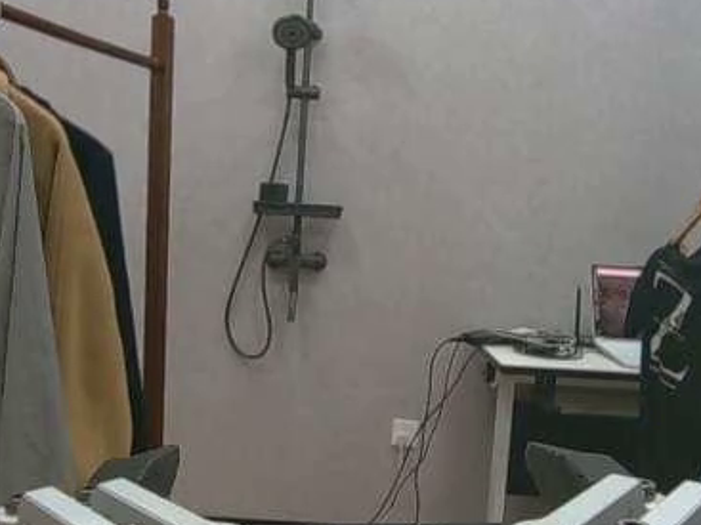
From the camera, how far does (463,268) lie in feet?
8.18

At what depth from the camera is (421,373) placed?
2.51 m

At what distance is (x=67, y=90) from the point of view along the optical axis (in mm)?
2428

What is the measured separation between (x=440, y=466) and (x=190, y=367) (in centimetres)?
89.5

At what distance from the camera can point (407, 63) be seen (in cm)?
244.7

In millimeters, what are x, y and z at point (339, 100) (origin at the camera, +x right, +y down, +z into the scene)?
(-38, -520, 2449)

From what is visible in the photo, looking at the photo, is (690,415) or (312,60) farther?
(312,60)

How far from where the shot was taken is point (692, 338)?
1491 millimetres

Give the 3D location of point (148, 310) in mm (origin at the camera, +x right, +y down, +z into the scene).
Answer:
(-450, 108, 1659)

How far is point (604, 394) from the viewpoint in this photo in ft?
6.71

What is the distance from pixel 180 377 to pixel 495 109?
1.35 metres

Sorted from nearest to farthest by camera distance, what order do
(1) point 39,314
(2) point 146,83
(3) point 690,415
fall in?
(1) point 39,314 < (3) point 690,415 < (2) point 146,83

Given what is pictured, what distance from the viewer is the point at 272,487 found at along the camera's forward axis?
8.282 feet

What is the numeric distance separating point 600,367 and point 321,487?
103.3 cm

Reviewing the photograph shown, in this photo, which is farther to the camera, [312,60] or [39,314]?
[312,60]

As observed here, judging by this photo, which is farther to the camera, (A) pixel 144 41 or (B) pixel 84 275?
(A) pixel 144 41

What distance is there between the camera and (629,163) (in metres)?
2.48

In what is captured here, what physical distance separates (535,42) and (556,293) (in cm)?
80.8

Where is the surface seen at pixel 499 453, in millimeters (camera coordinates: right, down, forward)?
(449, 579, 2277)

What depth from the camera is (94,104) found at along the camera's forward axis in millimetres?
2432

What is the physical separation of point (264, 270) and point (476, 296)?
27.62 inches

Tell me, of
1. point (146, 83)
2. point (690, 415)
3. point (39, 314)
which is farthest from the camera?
point (146, 83)

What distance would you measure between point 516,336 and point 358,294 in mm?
538
